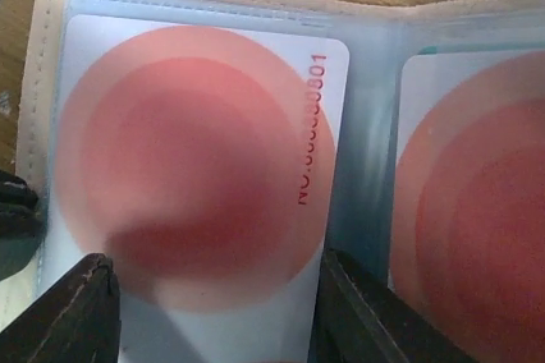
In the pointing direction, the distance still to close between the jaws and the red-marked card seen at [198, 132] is 1.1 centimetres.
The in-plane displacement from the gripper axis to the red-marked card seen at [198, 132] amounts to 0.3 centimetres to the left and 2.7 centimetres up.
